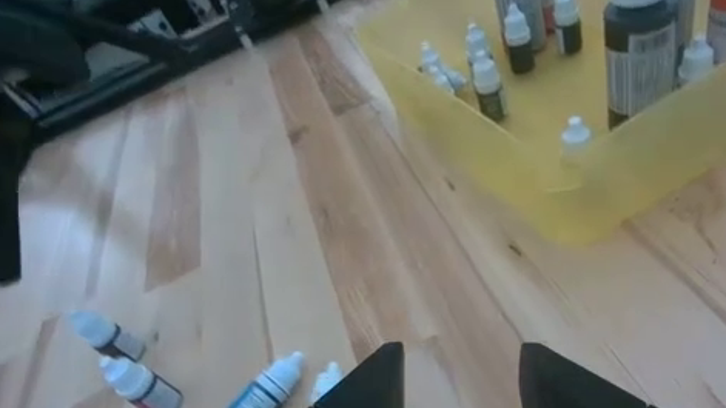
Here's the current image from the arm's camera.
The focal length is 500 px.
Would you disagree or agree that, from the camera's view, the white cap seen at <699, 54> is not on the gripper's left? Agree.
When shrinking the frame from the left edge only, which survives the crop longest, the white cap seen at <699, 54> or the small whitish food coloring bottle seen at <113, 342>? The white cap.
